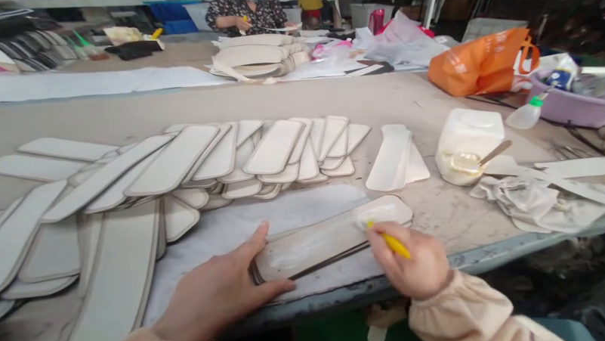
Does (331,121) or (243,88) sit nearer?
(331,121)

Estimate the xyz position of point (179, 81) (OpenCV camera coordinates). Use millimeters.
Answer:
(-451, -449, 994)

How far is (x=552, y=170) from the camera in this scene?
0.384m

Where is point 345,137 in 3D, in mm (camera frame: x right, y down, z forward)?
(106, -106, 558)

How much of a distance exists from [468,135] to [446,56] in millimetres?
606

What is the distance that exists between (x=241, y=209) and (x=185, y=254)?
0.364 ft

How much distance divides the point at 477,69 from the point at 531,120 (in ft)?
1.068

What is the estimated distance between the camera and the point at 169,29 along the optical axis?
3836 mm

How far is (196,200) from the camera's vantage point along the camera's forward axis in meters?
0.440

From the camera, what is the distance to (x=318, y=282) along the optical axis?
12.81 inches

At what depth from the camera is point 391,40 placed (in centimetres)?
108.7

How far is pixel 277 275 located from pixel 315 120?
47.6 cm

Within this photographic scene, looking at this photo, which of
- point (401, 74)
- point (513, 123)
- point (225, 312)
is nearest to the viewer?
point (225, 312)

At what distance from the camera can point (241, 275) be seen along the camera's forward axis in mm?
298

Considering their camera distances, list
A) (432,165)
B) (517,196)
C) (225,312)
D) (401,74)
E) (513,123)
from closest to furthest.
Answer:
1. (225,312)
2. (517,196)
3. (432,165)
4. (513,123)
5. (401,74)

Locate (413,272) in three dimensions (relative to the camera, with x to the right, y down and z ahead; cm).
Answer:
(11.5, 14.0, 23.0)

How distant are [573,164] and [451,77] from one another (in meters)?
0.485

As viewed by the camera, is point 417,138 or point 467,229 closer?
point 467,229

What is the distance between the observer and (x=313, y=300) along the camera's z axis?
0.315 meters

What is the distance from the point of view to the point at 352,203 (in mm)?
424

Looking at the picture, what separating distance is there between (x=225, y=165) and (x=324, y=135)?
9.25 inches

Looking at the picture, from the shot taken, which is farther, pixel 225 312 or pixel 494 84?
pixel 494 84

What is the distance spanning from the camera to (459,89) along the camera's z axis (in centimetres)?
66.6
